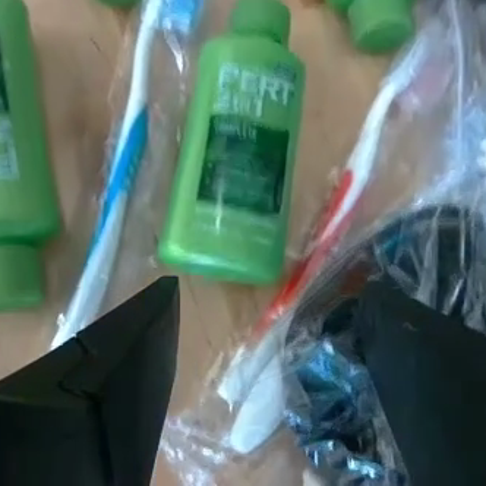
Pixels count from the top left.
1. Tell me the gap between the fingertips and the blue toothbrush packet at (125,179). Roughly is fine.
7 cm
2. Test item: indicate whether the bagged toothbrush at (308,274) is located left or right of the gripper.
right
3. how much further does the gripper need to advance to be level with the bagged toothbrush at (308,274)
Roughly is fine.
5 cm
